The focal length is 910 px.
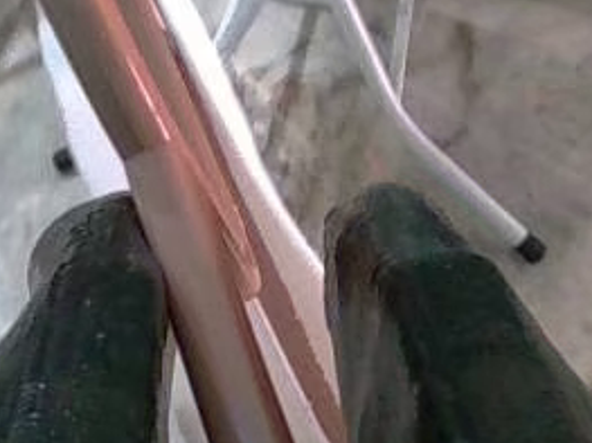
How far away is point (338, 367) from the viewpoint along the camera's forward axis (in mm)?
87

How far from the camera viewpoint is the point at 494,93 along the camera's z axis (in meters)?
1.341

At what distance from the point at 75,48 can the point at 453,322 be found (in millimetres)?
49

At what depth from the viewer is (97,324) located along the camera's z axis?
6.8cm

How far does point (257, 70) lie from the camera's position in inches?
53.20

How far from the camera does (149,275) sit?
3.06 inches

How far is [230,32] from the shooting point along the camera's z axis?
1.092 meters

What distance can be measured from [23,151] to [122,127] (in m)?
1.190

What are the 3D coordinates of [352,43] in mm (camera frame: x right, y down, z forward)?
(61, -200, 1039)

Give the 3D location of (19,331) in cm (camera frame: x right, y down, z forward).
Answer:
(-2.2, 0.9, 7.0)

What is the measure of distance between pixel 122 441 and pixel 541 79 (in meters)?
1.370

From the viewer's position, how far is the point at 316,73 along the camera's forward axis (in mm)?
1352

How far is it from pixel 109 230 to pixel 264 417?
0.071 ft

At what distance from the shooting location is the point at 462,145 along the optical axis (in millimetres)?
1267

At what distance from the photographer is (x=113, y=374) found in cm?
6.4

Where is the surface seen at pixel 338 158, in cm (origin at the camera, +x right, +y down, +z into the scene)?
(5.4, -8.4, 123.6)

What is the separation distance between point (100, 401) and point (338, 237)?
0.108 ft

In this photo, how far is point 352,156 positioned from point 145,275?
1170mm
